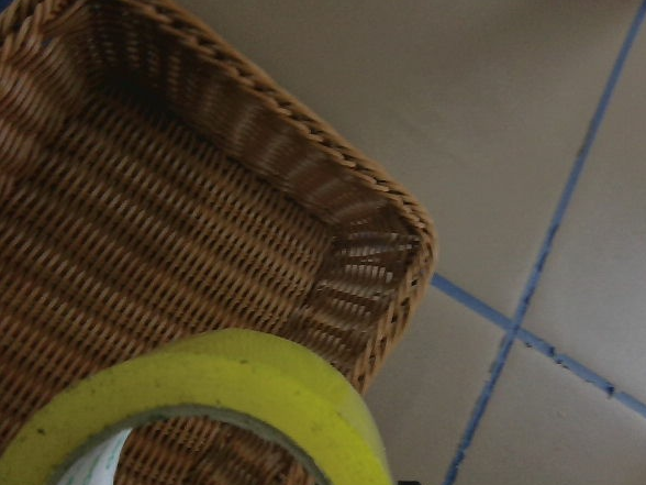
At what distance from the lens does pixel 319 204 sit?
1.060ft

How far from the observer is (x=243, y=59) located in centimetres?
26.6

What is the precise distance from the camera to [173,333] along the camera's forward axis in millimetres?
307

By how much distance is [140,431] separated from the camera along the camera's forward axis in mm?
297

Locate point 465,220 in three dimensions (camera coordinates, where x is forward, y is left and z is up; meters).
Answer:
(0.393, -0.110, 0.017)

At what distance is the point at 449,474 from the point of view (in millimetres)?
389

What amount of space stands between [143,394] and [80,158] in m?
0.19

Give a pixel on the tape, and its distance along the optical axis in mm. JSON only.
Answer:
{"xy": [238, 394], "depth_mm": 145}

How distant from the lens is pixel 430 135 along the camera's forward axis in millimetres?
381

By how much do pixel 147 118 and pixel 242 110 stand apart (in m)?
0.06

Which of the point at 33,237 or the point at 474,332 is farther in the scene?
the point at 474,332

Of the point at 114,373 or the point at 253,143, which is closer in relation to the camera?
the point at 114,373

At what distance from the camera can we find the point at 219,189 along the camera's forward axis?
316mm

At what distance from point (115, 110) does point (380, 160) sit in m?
0.18

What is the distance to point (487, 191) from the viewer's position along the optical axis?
400 mm

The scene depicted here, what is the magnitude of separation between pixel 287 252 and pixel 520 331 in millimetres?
213

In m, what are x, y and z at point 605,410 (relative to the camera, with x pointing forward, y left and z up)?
(0.447, -0.250, -0.149)
